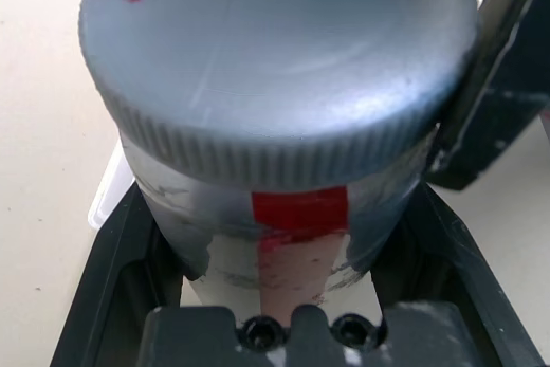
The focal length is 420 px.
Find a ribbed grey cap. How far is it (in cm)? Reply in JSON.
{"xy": [299, 50], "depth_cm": 5.4}
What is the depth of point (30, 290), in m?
0.228
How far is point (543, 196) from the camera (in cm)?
25.9
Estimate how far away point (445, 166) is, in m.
0.061
